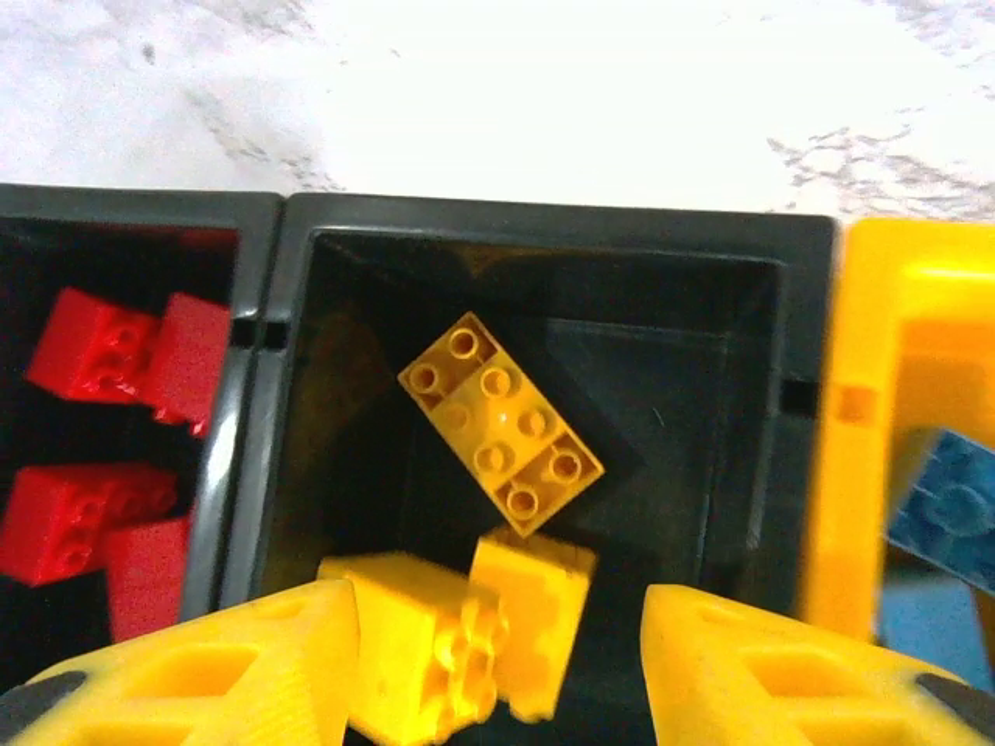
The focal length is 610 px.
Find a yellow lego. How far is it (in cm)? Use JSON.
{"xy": [523, 454], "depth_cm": 18.1}
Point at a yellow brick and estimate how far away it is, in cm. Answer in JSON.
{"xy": [432, 628], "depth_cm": 13.6}
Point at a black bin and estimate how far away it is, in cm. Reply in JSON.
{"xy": [126, 247], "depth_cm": 17.9}
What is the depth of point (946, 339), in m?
0.154
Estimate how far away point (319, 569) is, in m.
0.155
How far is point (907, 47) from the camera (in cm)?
18.7
